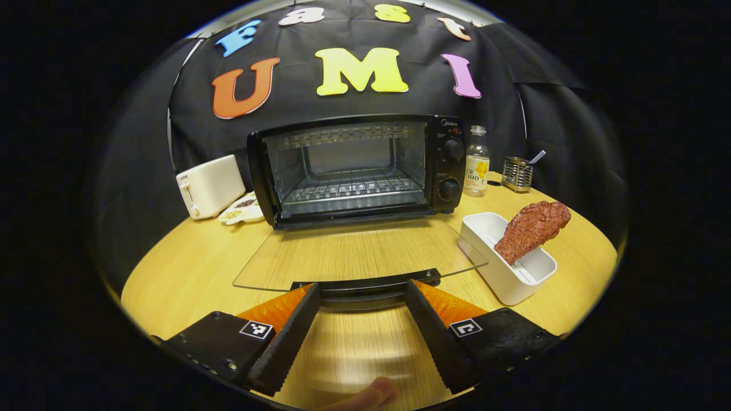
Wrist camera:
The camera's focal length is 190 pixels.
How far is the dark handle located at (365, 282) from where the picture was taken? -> 6 inches.
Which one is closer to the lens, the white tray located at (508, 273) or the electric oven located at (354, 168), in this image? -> The white tray.
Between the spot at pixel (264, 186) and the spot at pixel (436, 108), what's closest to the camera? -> The spot at pixel (264, 186).
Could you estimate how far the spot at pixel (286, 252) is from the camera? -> 10 inches.
